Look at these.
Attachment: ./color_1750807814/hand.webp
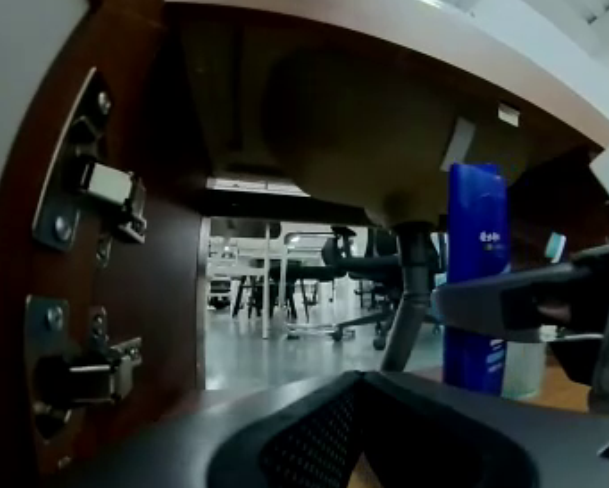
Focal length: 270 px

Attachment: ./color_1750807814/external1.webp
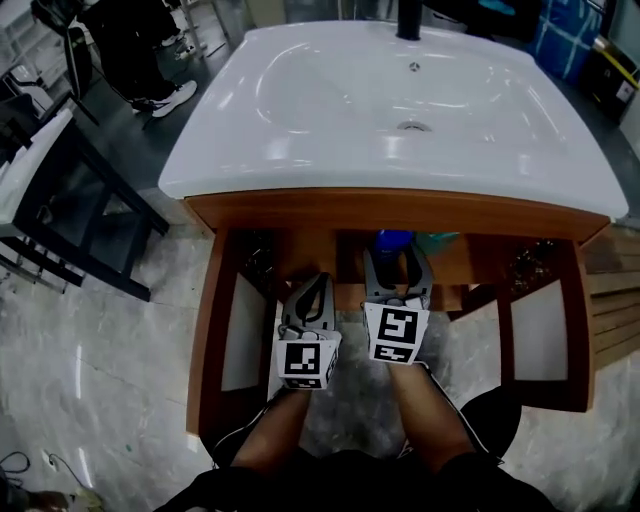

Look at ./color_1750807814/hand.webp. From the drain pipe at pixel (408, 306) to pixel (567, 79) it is 127.9 inches.
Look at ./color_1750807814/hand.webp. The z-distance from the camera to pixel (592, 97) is 55.7 inches.
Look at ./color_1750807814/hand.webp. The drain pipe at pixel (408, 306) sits 12.0 inches from the camera.
